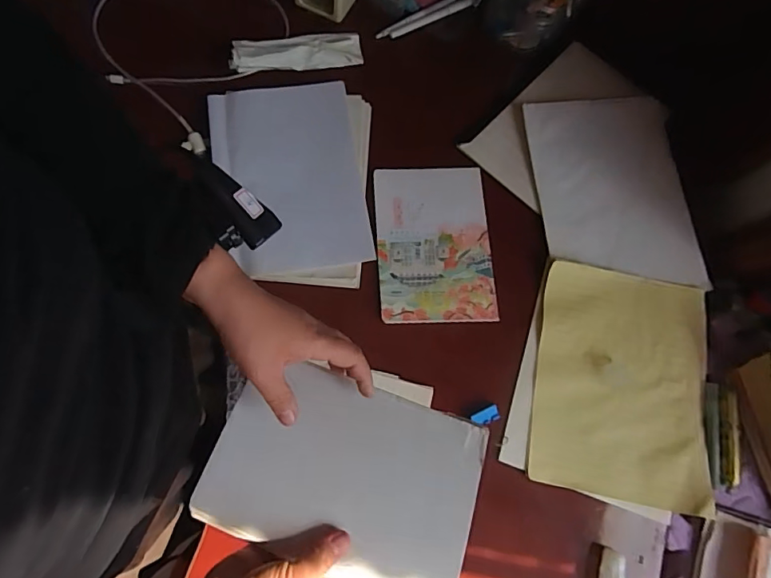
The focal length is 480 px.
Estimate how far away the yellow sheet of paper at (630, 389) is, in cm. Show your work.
Opposite edges: (619, 272), (619, 502)
Actual size ≈ 26.2 cm
Apparent size = 502 - 272 = 230 px
Distance from the camera = focal length * actual size / apparent size = 480 * 26.2 / 230 = 54.7 cm
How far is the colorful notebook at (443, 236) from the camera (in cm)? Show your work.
Opposite edges: (435, 169), (435, 324)
Actual size ≈ 19.5 cm
Apparent size = 324 - 169 = 155 px
Distance from the camera = focal length * actual size / apparent size = 480 * 19.5 / 155 = 60.4 cm
